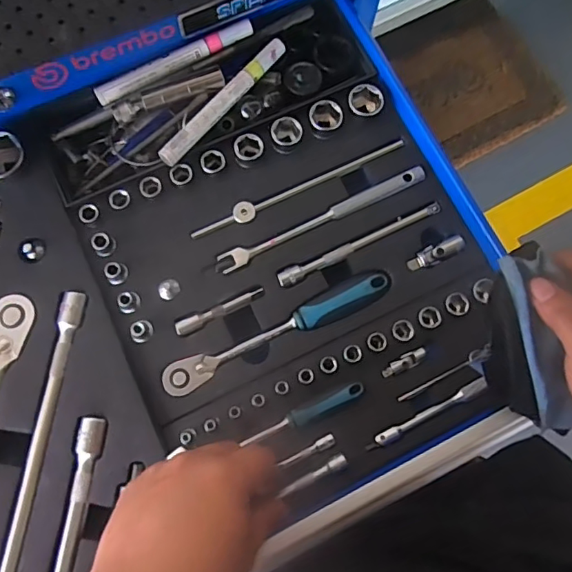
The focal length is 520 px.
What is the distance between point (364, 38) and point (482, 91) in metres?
1.10

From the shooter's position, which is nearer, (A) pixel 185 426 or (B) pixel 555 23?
(A) pixel 185 426

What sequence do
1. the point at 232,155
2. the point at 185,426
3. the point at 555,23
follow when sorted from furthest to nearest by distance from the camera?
the point at 555,23 → the point at 232,155 → the point at 185,426

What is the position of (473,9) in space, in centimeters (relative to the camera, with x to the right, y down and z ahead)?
(54.0, -79.3, 148.5)

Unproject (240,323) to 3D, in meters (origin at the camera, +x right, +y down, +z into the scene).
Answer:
(-0.036, 0.029, 0.402)

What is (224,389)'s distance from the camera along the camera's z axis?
389 mm

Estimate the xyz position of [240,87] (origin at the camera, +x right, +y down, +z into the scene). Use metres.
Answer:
(-0.037, -0.163, 0.425)

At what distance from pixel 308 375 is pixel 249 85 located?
241 millimetres

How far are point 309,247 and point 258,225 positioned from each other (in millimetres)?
45

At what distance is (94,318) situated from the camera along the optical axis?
1.297 ft

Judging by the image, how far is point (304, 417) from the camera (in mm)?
377

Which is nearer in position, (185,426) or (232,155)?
(185,426)

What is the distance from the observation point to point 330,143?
17.18 inches

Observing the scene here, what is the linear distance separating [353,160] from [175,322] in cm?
20.0

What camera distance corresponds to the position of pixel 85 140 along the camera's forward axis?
1.435ft

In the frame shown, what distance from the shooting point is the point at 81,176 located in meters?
0.43

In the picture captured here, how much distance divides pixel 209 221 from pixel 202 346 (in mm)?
100

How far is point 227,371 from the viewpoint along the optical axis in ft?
1.29

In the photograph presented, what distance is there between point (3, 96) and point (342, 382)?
0.32 m

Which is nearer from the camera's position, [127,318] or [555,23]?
[127,318]

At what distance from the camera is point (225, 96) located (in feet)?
1.38

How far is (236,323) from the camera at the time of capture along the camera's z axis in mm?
402

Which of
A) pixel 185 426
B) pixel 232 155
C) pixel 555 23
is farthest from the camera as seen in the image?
pixel 555 23
